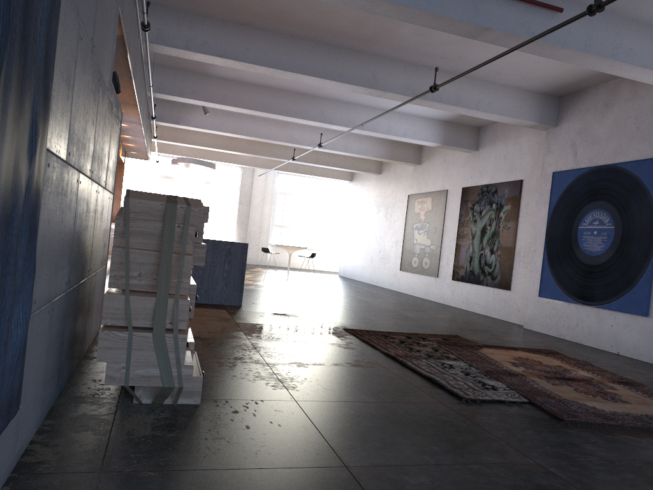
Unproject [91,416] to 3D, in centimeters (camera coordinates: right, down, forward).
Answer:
(-140, 86, 306)

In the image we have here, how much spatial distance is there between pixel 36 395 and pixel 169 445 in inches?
26.1

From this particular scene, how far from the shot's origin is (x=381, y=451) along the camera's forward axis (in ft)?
9.87

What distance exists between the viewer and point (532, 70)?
8.38 metres

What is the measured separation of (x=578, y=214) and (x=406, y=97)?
128 inches

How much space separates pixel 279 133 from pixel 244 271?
624 centimetres

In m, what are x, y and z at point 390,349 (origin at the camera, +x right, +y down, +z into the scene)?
(0.43, 0.99, 6.08)

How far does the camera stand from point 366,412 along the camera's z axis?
12.1 ft

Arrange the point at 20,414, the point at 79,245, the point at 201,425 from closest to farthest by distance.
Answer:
the point at 20,414
the point at 201,425
the point at 79,245

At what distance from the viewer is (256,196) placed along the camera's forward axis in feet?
72.5

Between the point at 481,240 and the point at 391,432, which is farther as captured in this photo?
the point at 481,240

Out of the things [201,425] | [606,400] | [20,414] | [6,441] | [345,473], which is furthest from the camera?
[606,400]

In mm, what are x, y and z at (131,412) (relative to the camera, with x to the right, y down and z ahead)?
(-1238, 878, 3197)

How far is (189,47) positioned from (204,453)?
6371 mm

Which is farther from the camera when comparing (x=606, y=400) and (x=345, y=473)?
(x=606, y=400)

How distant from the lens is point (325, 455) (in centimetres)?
286

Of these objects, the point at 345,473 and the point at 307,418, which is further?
the point at 307,418

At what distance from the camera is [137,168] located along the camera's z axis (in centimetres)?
2077

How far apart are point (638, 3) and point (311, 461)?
5882 millimetres

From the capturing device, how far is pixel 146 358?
3154mm

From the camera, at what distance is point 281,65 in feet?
26.4

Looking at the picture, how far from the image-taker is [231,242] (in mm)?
8499

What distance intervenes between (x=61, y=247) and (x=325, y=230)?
20.6 metres
